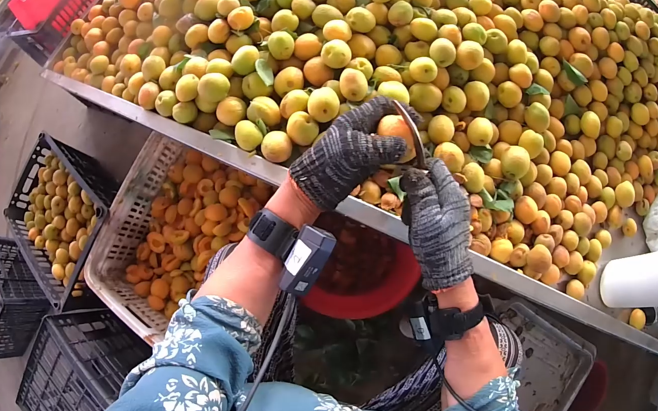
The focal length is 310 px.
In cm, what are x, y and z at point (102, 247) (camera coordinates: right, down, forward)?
(-53.0, 10.3, 58.7)

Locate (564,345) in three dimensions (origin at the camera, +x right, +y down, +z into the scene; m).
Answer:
(0.550, 0.326, 0.513)

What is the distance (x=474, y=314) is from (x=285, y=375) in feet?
0.97

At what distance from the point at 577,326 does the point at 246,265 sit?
0.70 m

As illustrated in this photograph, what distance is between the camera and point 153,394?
185 mm

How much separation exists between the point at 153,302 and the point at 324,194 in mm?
579

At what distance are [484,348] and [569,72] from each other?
0.50 metres

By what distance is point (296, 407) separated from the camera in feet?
0.91

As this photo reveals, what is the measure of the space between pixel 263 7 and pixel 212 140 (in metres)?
0.24

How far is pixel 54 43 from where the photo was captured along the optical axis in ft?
1.64

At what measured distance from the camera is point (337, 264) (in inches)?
28.92

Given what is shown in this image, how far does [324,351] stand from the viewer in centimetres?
77.2

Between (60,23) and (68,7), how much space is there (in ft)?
0.17

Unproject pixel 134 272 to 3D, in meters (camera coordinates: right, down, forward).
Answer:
(-0.506, 0.180, 0.686)

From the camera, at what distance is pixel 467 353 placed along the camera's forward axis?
285 mm

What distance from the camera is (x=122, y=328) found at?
760mm

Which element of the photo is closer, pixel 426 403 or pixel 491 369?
pixel 491 369

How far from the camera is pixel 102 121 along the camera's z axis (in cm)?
90.4

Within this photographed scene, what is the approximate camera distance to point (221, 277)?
30.9 centimetres
